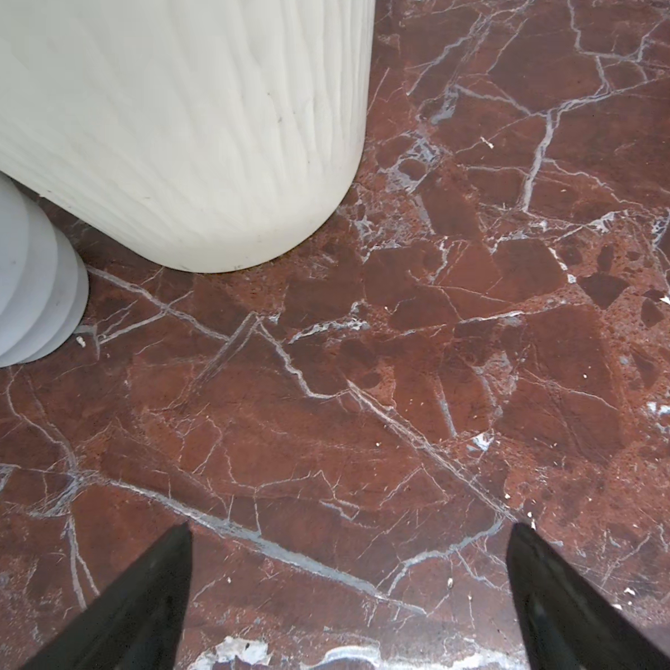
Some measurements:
> Say how the jaws should travel, in their own frame, to arrive at the bin at pixel [162, 116]. Roughly is fine. Tell me briefly.
Go 6 centimeters left, 9 centimeters up and 9 centimeters forward.
